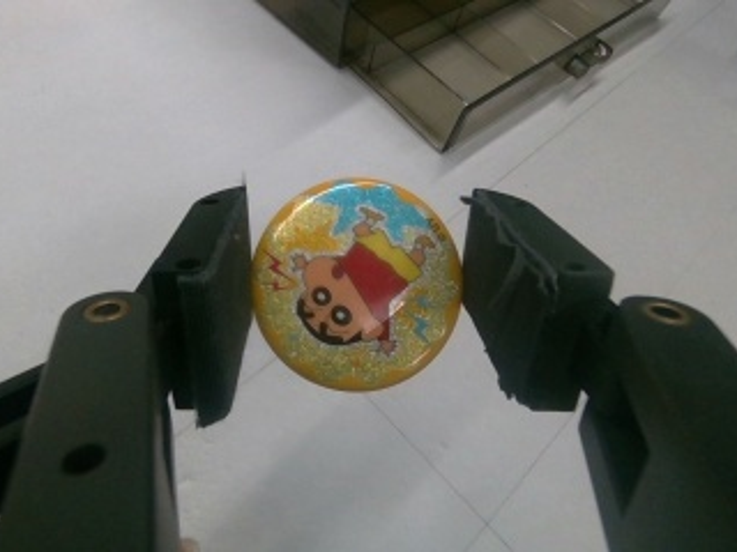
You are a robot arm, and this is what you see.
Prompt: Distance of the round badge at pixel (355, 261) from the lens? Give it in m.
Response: Estimated at 0.093 metres.

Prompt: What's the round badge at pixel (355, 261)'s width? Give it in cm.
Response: I'd put it at 3.9 centimetres.

